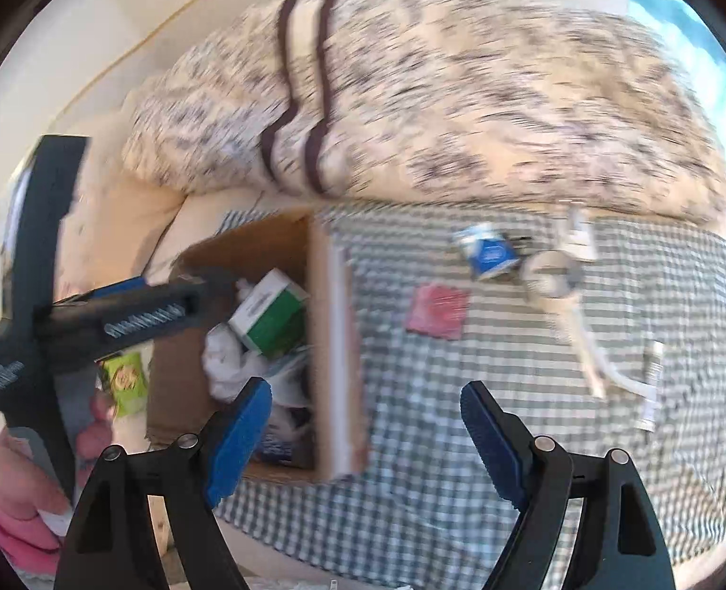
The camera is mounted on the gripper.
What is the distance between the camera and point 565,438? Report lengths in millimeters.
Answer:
Close to 243 mm.
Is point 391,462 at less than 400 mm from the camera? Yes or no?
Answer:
Yes
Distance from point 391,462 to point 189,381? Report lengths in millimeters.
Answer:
281 mm or so.
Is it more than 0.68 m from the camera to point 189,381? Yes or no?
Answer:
No
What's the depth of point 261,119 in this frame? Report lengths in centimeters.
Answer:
Point 261,119 sits about 47.4 cm away.
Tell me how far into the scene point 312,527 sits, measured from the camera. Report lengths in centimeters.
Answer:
Looks like 28.1 cm.
